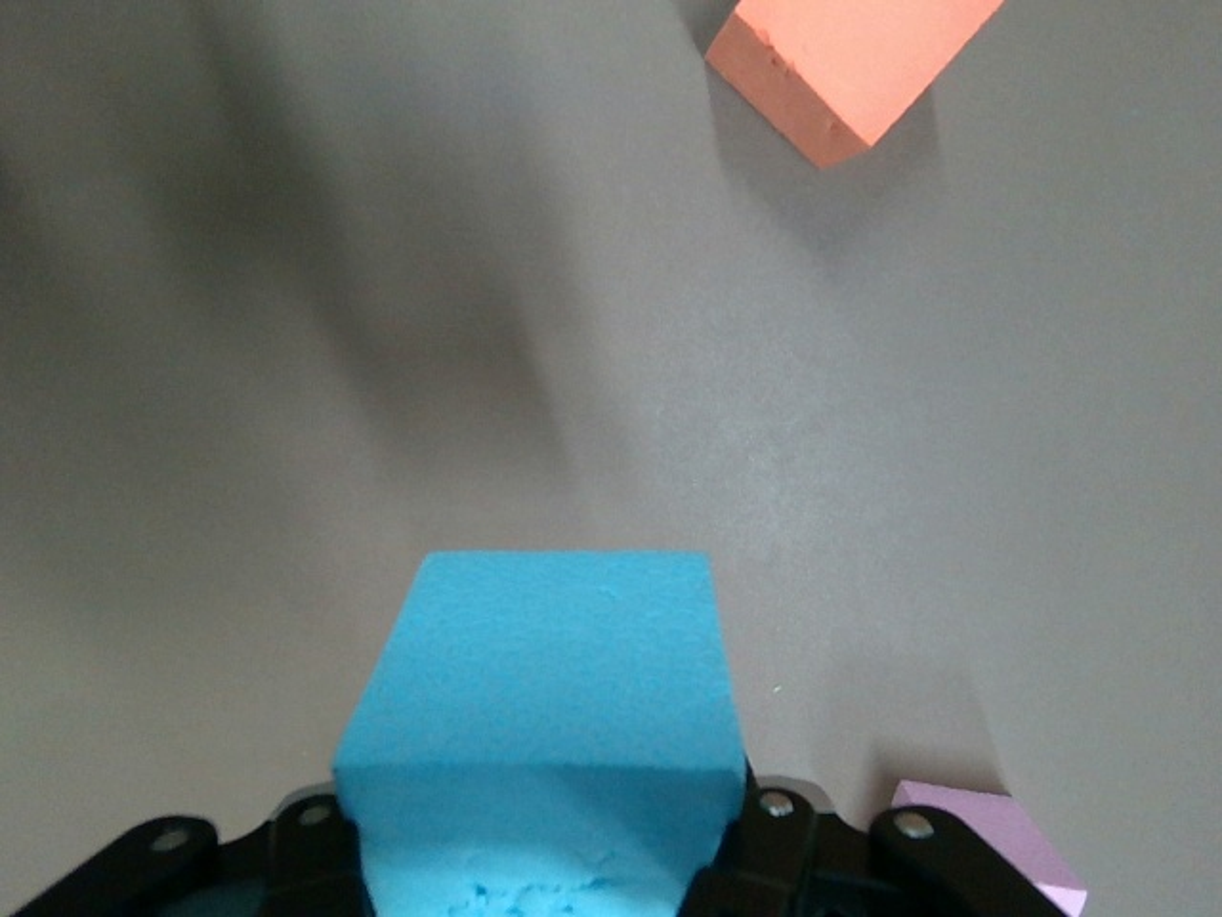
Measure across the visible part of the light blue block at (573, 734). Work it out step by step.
Physical span ≈ 6.0 cm
Edges: (344, 734), (739, 734)
Span in pixels = 739 - 344 = 395 px
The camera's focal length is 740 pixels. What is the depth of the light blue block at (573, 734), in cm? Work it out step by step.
Depth = focal length * physical span / span in pixels = 740 * 6.0 / 395 = 11.2 cm
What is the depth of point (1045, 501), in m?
0.324
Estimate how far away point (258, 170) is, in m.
0.286
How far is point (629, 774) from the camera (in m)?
0.105
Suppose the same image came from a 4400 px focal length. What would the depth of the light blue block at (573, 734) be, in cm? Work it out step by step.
Depth = focal length * physical span / span in pixels = 4400 * 6.0 / 395 = 66.8 cm
